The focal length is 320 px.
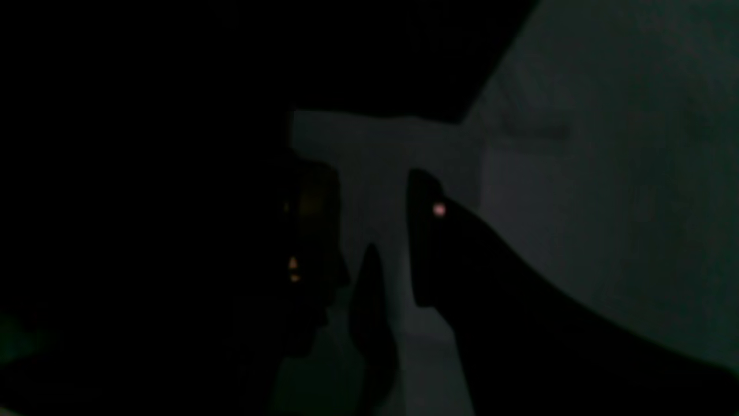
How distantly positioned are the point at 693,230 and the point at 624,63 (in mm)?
87

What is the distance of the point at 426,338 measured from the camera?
0.494 ft

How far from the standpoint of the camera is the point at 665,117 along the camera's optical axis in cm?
15.2

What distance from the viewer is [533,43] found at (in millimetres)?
154

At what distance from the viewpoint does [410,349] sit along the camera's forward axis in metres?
0.151

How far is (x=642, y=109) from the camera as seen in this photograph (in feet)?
0.498

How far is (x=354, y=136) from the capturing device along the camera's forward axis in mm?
144

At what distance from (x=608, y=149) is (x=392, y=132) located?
104mm

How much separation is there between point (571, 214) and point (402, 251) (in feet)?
0.276

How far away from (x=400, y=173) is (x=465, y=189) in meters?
0.032

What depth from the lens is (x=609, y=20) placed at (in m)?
0.153

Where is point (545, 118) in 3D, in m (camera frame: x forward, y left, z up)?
(0.153, -0.085, 0.044)

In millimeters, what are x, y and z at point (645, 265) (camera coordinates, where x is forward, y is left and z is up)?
(150, -132, -27)

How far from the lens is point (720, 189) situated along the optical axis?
0.493 ft

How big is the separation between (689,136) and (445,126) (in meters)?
0.119

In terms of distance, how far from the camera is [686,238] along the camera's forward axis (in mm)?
150

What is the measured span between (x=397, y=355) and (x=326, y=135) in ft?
0.354

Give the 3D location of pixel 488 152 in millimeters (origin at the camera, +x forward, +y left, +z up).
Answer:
(153, -57, 27)
